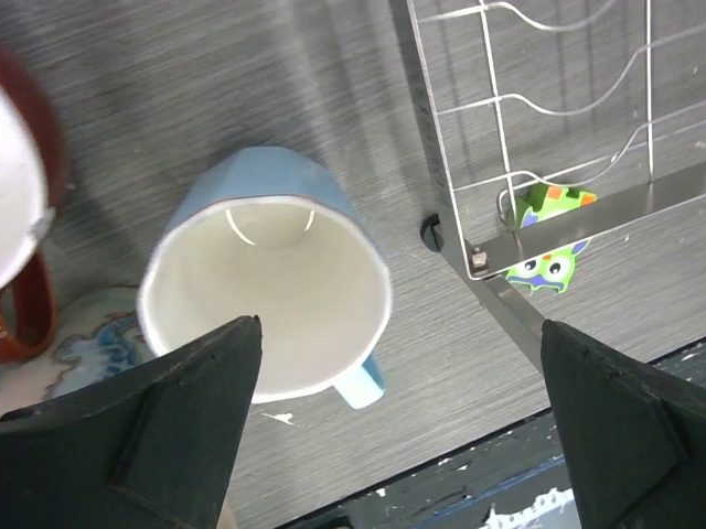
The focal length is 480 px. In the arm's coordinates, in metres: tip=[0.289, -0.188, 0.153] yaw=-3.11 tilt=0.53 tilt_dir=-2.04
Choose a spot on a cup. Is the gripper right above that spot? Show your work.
Cup: pixel (266, 252)
Going straight down, the gripper lands at: (382, 291)
Offset right in the image ≈ -0.041 m
Offset up in the image ≈ -0.025 m, ignoring height (the point only appears above the landing spot because of the viewpoint)
Image right, in the arm's axes = (cos(yaw), sin(yaw)) = (cos(-3.11), sin(-3.11)) = (-1.000, -0.032)
Image up, in the arm's axes = (-sin(yaw), cos(yaw)) = (0.032, -1.000)
Move = offset right * image right + offset up * image up = -0.041 * (-1.000, -0.032) + (-0.025) * (0.032, -1.000) = (0.040, 0.026) m
Target = tip + move = (0.289, -0.188) + (0.040, 0.026) = (0.329, -0.162) m
Length of the move = sqrt(0.040^2 + 0.026^2) = 0.048 m
Lined up (within 0.02 m)? 0.048 >= 0.02, so no
